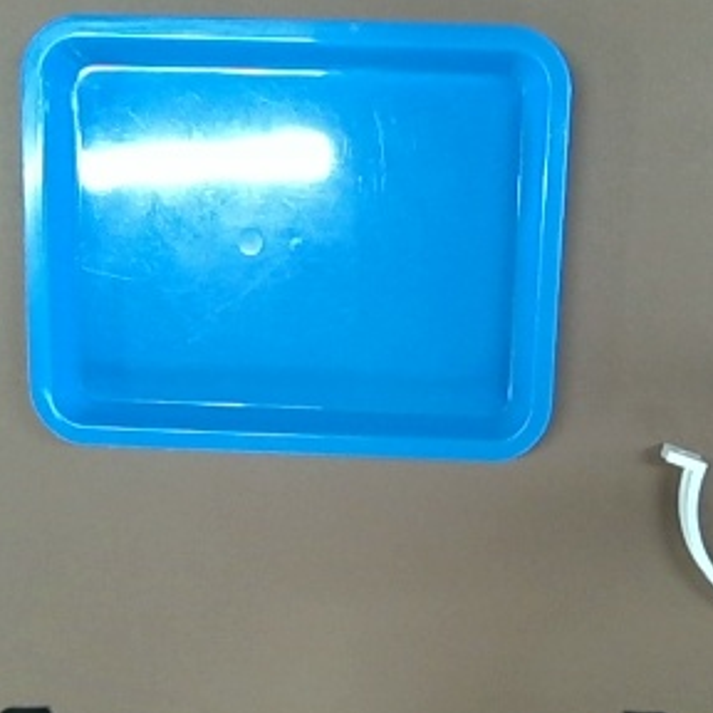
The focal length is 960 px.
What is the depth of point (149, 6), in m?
0.594
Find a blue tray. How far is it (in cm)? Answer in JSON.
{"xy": [298, 221], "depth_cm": 61.6}
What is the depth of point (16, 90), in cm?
60.6
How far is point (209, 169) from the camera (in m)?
0.612
